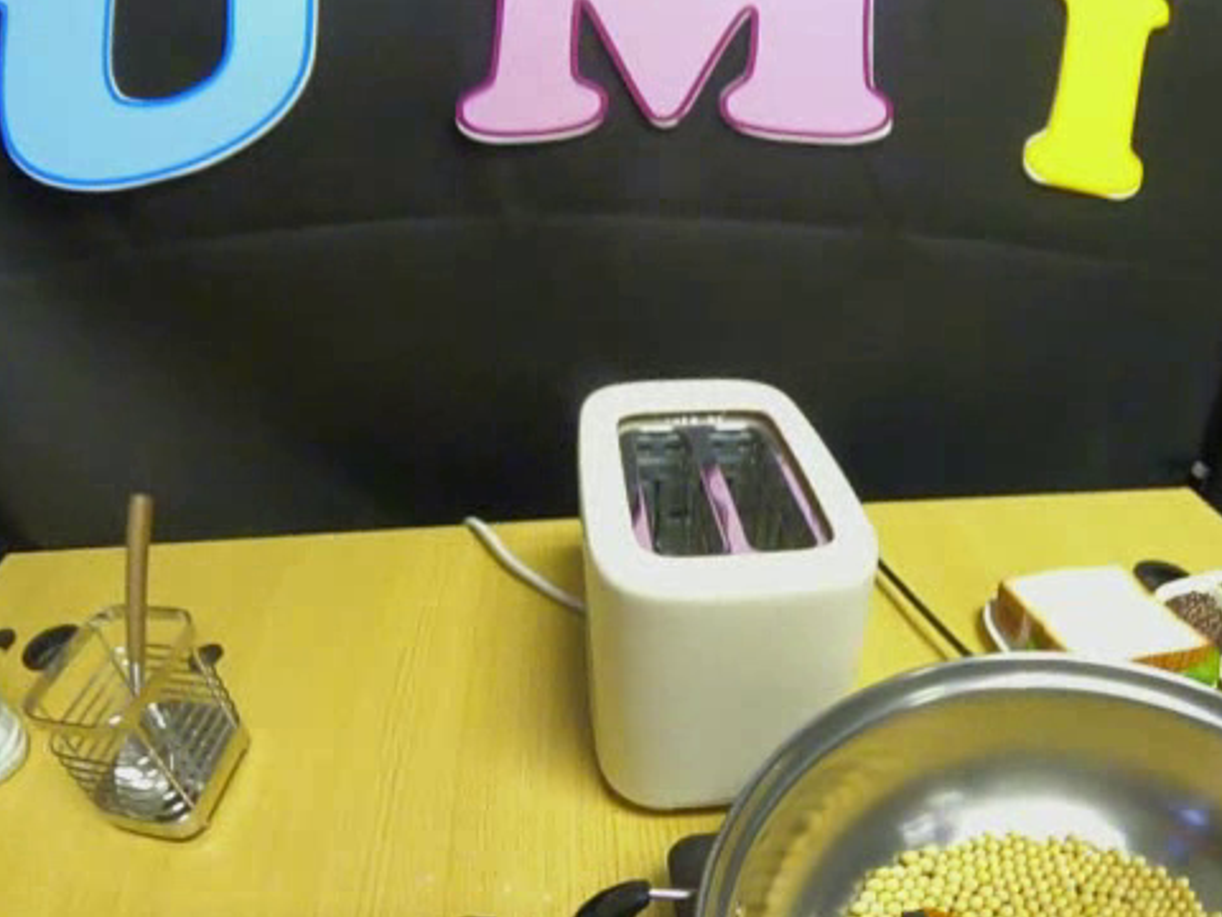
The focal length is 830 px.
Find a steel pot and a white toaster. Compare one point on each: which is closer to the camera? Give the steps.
Steel pot: pixel (1101, 752), depth ≈ 29.6 cm
White toaster: pixel (716, 503), depth ≈ 36.6 cm
Compare the depths: 29.6 < 36.6
Answer: steel pot
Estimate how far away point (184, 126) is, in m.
0.45
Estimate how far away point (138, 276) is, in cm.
51.6
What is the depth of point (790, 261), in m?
0.66
